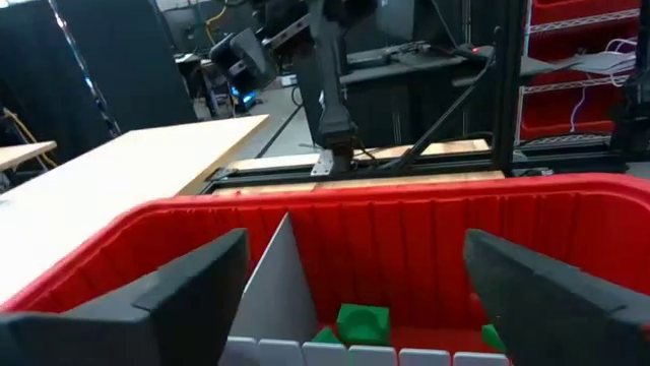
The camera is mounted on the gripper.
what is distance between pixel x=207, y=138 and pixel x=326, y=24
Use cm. 94.4 cm.
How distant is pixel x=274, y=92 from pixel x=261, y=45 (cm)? 537.9 cm.
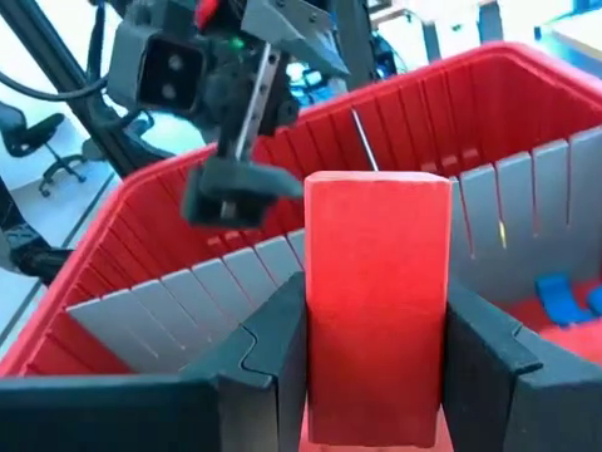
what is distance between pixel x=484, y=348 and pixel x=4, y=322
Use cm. 330.5 cm.
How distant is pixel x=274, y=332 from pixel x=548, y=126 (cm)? 45.5 cm.
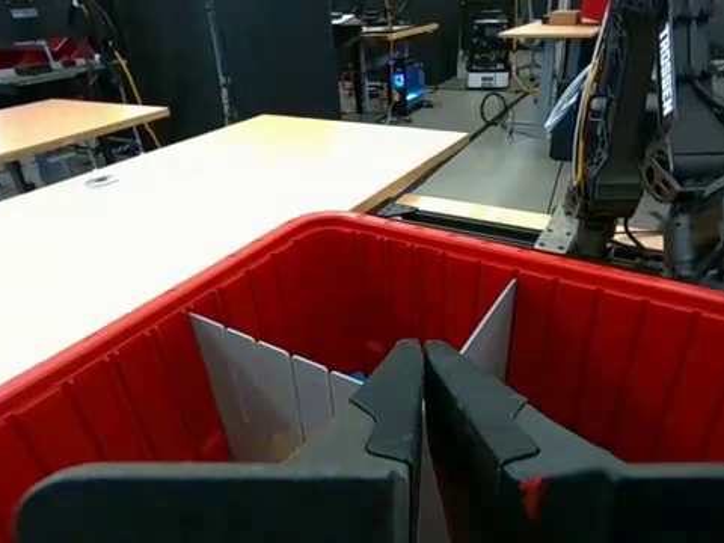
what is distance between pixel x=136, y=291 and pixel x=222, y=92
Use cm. 304.4 cm.
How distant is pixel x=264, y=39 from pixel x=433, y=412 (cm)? 355.4 cm.
